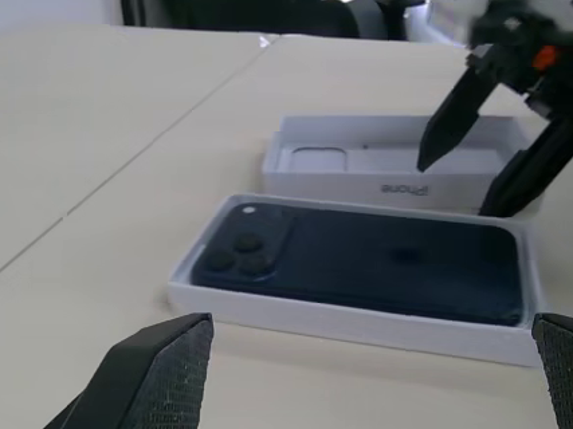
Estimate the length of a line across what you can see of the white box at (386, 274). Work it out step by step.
Physical span ≈ 17.0 cm
Edge pixels: (191, 247), (543, 296)
Span in pixels = √((543 − 191)² + (296 − 247)²) = 355 px
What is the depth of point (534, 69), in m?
0.259
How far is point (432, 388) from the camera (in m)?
0.222
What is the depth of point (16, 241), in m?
0.313
